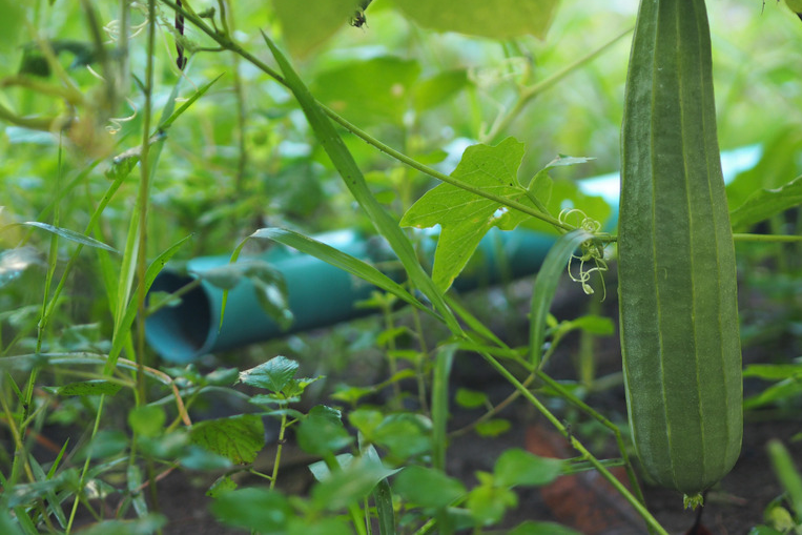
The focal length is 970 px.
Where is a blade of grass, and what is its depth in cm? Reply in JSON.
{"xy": [363, 188], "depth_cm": 46.2}
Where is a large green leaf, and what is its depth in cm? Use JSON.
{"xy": [472, 206], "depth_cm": 54.2}
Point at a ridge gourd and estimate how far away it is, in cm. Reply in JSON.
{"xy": [677, 237], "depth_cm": 47.5}
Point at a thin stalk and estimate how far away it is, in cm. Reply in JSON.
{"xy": [328, 111], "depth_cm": 48.1}
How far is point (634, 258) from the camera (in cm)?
48.4
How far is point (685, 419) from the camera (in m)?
0.481
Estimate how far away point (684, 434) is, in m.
0.482
